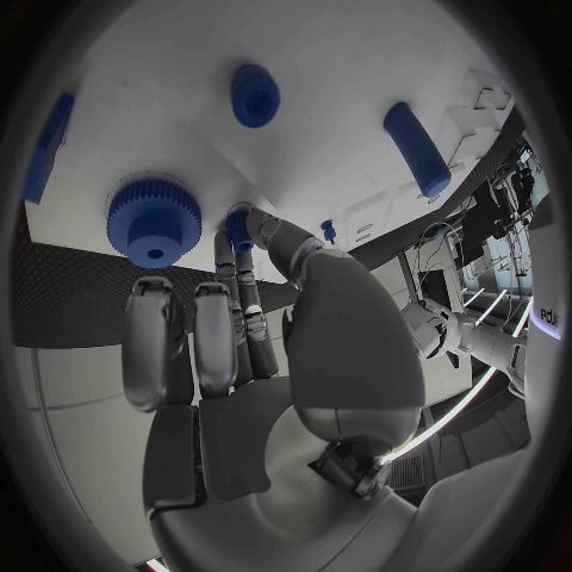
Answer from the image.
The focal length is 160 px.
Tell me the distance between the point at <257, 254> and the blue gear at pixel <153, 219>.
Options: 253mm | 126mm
126mm
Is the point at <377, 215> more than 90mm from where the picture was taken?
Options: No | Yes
Yes
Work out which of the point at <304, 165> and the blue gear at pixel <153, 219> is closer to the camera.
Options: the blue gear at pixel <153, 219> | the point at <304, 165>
the blue gear at pixel <153, 219>
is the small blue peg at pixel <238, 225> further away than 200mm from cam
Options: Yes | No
No
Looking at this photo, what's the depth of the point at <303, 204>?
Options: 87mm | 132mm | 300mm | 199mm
132mm
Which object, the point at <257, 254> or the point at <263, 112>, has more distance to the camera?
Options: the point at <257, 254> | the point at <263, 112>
the point at <257, 254>
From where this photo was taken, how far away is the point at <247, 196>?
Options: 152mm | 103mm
103mm
